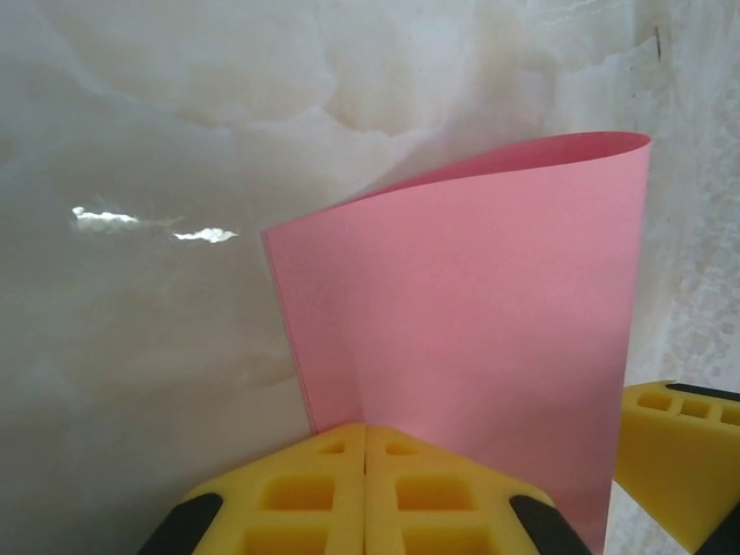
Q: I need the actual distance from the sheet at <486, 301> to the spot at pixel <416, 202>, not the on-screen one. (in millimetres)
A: 29 millimetres
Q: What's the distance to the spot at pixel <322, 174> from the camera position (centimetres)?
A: 7.6 centimetres
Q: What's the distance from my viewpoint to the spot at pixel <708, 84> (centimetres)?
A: 20.0 centimetres
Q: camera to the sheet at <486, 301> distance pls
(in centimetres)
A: 10.0 centimetres
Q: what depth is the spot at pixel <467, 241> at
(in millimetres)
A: 94 millimetres
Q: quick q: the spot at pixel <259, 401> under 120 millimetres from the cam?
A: Yes
